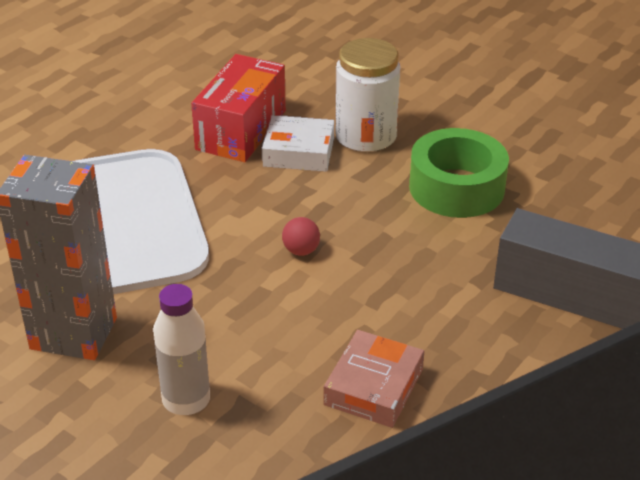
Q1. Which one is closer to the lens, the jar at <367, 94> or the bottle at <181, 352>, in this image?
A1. bottle

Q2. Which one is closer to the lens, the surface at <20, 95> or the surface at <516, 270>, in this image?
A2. surface at <516, 270>

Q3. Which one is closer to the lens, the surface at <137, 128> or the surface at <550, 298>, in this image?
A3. surface at <550, 298>

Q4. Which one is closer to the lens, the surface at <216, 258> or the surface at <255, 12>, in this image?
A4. surface at <216, 258>

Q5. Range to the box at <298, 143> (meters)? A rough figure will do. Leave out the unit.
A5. 1.4

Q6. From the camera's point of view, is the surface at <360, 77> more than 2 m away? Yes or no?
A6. No

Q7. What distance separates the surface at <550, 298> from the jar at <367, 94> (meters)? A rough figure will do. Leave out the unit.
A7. 0.3

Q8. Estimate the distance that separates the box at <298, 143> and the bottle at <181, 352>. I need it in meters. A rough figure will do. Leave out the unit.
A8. 0.4

